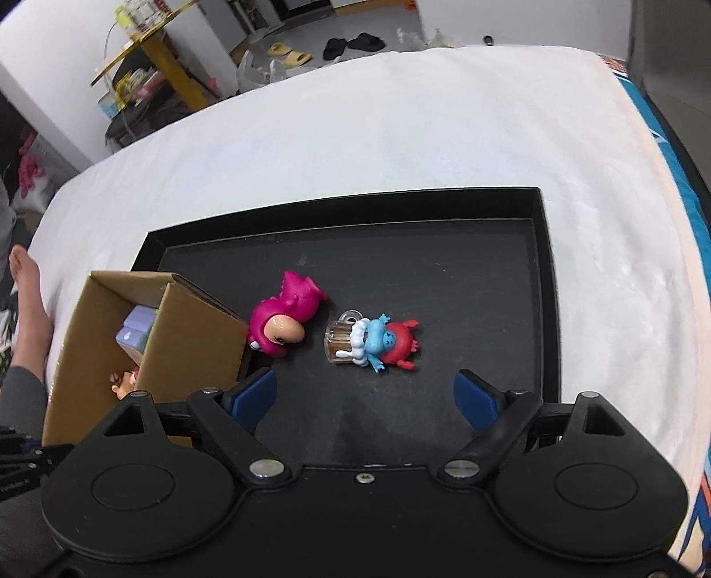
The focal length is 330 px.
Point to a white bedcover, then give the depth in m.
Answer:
(400,124), 0.345 m

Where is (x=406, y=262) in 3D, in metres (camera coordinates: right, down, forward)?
(0.031, -0.025, 0.250)

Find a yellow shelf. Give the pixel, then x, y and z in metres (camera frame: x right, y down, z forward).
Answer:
[175, 73], at (-0.764, -0.892, 0.939)

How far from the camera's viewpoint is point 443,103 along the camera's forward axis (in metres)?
0.340

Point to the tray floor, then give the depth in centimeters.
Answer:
[489,266], 22.9 centimeters

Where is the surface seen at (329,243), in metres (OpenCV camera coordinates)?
(-0.032, -0.045, 0.282)

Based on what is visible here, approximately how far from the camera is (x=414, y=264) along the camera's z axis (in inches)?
9.76

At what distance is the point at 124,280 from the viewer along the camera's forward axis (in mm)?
210

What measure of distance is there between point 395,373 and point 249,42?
326.4 cm

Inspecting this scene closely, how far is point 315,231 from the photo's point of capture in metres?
0.293

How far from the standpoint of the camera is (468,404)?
114 millimetres

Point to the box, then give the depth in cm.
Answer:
(191, 338), 18.6 cm

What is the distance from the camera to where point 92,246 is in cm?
51.1

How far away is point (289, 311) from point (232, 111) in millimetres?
500

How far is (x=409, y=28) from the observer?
1472mm

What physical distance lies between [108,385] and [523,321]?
37.1cm

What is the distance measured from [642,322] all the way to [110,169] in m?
1.129

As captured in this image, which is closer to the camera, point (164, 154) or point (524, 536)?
point (524, 536)

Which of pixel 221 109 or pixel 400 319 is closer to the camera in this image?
pixel 400 319

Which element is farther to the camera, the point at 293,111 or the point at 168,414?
the point at 293,111

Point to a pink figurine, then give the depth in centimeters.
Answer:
[285, 320], 22.8 centimeters

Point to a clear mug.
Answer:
(341, 342)

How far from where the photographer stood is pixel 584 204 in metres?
0.230
